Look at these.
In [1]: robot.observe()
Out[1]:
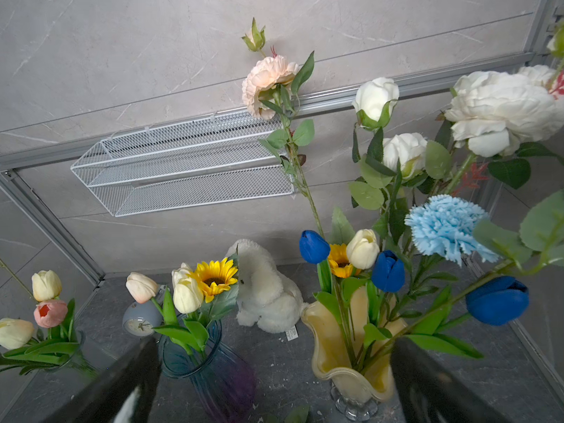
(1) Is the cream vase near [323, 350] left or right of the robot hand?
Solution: Right.
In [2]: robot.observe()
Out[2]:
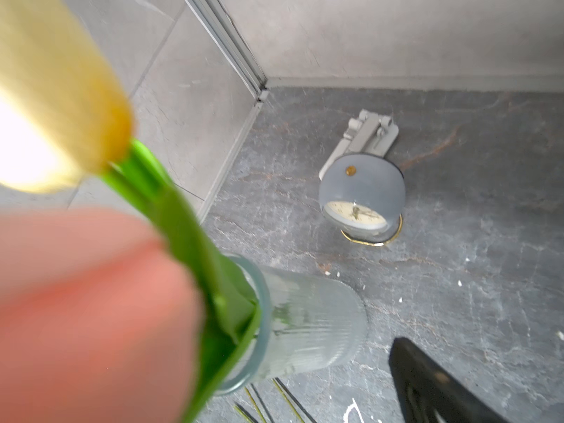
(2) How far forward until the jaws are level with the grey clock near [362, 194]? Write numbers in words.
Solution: Fourteen centimetres.
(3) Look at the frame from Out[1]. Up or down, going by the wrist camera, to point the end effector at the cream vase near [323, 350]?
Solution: Down.
